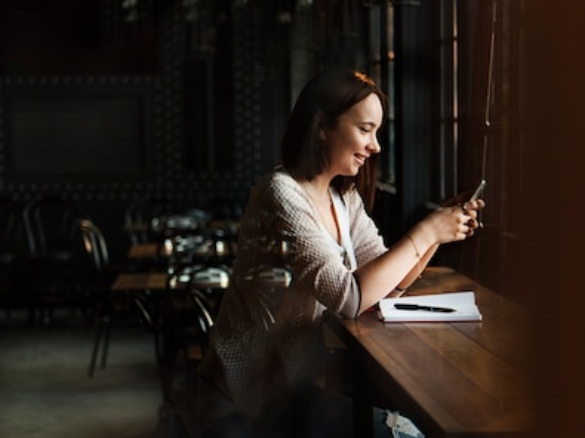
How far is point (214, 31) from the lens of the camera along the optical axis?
10.2 metres

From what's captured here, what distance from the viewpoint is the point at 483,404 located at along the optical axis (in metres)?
1.75

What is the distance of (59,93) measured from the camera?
11473mm

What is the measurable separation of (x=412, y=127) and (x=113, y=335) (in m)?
4.90

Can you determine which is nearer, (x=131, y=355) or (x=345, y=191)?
(x=345, y=191)

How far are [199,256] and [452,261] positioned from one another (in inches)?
205

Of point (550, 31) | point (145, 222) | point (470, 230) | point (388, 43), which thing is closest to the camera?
point (550, 31)

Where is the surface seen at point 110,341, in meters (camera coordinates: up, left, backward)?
(-0.88, 1.32, -9.65)

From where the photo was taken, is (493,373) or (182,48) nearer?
(493,373)

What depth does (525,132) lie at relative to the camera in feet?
2.29

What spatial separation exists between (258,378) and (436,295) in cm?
46

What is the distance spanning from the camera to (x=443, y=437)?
1985mm

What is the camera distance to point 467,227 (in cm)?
171

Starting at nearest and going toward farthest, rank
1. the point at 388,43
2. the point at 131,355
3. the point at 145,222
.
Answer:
the point at 388,43 → the point at 131,355 → the point at 145,222

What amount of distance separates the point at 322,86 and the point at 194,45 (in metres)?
7.77

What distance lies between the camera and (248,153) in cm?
1168

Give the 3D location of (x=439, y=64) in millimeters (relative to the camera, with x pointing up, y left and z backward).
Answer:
(375, -355, -3244)

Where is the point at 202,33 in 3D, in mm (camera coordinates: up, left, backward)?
(1486, 722, -10668)

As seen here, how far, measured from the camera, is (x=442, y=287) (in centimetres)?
234

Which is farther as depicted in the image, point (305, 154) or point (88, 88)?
point (88, 88)

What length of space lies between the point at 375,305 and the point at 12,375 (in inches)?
218

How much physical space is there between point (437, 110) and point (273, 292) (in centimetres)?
59

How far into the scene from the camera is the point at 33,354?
30.0 feet
